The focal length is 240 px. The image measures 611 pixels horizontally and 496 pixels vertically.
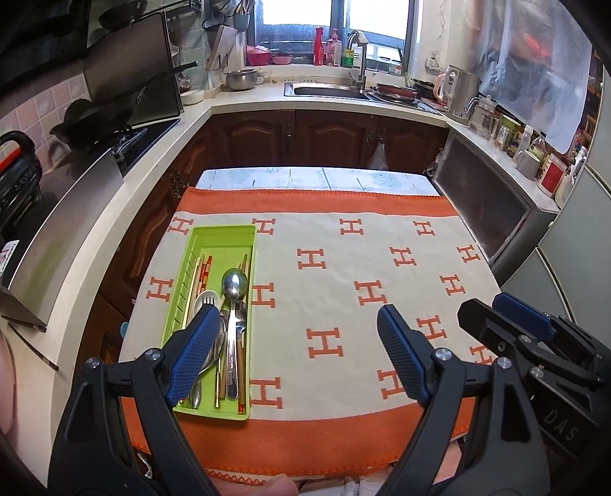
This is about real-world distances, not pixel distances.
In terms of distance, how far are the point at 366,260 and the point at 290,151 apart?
735 mm

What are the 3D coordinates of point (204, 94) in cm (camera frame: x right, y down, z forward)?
(-44.9, -68.5, 88.5)

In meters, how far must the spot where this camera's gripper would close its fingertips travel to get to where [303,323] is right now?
0.209

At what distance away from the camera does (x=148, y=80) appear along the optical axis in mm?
462

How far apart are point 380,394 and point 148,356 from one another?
0.289 m

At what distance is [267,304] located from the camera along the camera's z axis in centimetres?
34.0

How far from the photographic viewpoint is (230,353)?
0.272 meters

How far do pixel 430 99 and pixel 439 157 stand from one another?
0.452 meters

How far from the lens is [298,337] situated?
12.02 inches

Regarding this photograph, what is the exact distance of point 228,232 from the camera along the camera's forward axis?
1.295 feet

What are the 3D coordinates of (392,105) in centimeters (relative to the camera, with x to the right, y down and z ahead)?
(43.1, -62.6, 90.2)

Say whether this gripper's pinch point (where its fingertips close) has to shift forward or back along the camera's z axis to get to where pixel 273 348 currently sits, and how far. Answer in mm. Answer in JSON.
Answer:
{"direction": "forward", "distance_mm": 163}

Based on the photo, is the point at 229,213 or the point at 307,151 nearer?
the point at 229,213

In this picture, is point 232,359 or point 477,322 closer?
point 477,322

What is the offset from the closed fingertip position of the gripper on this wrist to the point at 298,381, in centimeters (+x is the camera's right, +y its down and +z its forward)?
(-0.2, 14.7, 13.2)

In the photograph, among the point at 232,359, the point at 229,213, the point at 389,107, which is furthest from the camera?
the point at 389,107

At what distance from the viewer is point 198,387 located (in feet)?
0.789

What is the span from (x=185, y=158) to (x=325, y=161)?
619 millimetres

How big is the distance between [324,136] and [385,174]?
428 mm

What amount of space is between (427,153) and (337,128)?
0.481m

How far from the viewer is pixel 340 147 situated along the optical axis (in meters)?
0.985

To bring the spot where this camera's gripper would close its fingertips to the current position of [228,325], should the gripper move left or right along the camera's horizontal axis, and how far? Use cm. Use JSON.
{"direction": "left", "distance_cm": 9.8}

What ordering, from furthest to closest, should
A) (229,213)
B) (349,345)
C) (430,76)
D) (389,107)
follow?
(430,76) → (389,107) → (229,213) → (349,345)

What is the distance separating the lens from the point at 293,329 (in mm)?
314

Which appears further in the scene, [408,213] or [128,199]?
[408,213]

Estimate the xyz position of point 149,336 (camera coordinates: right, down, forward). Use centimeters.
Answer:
(-22.8, 14.7, 28.0)

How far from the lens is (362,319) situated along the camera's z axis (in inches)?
12.82
